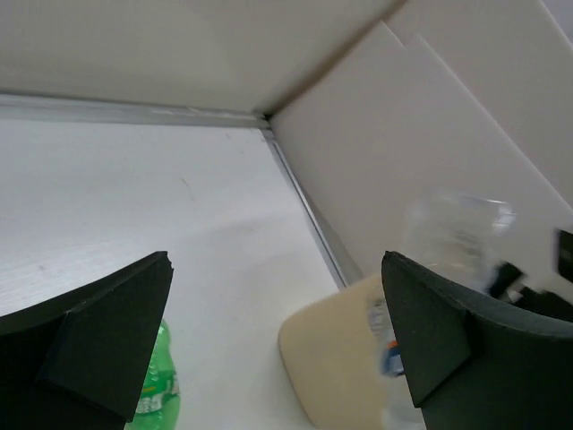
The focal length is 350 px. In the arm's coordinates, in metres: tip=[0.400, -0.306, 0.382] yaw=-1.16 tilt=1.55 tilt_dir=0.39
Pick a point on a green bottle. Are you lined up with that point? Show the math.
Green bottle: pixel (158, 407)
Spot straight below the gripper: (63, 393)
Error right in the image ~ 0.087 m
Error up in the image ~ -0.011 m
Image right, in the arm's axes = (cos(yaw), sin(yaw)) = (cos(-1.16), sin(-1.16)) = (0.399, -0.917)
Image up, in the arm's axes = (-sin(yaw), cos(yaw)) = (0.917, 0.399)
Move = error right * image right + error up * image up = 0.087 * (0.399, -0.917) + (-0.011) * (0.917, 0.399) = (0.025, -0.084) m
Target = tip + move = (0.400, -0.306) + (0.025, -0.084) = (0.425, -0.390) m
Distance to move = sqrt(0.025**2 + (-0.084)**2) = 0.088 m
Lined up (within 0.02 m)? 0.088 >= 0.02, so no
